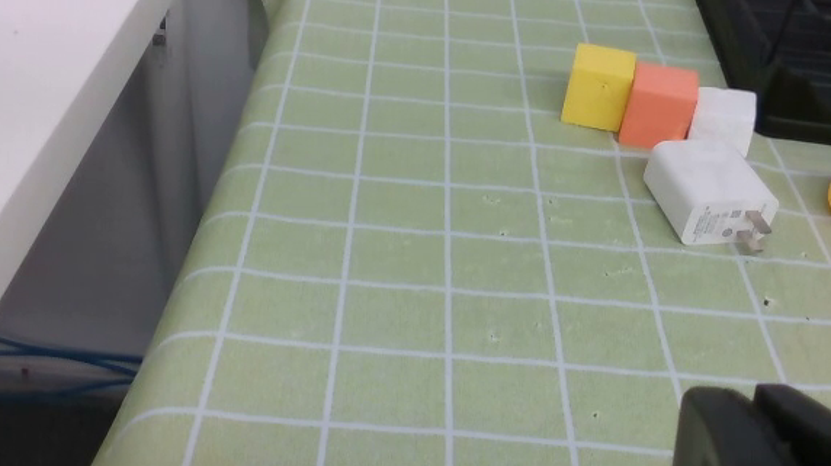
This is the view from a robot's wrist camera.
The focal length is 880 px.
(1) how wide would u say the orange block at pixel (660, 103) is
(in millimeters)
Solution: 37 mm.
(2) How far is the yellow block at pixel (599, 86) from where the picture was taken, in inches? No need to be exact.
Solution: 20 in.
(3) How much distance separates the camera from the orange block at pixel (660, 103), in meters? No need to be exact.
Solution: 0.49 m.
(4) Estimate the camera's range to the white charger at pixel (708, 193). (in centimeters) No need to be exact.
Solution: 44 cm.
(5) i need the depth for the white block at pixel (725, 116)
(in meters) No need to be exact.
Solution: 0.50 m.
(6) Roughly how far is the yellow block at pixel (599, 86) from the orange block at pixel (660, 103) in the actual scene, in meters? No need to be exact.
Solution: 0.04 m.
